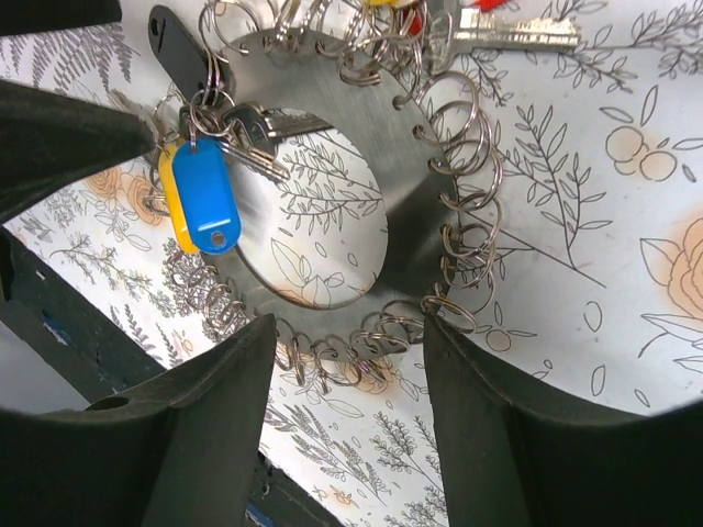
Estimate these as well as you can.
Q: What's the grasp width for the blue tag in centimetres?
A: I'd put it at 2.1 centimetres.
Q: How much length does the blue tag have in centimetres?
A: About 4.4 centimetres, I think.
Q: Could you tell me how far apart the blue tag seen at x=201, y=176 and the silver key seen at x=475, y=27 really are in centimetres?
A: They're about 11.6 centimetres apart.
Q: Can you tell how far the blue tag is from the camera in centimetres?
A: Somewhere near 17.8 centimetres.
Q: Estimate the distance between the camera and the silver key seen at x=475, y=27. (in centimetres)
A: 12.5 centimetres from the camera.
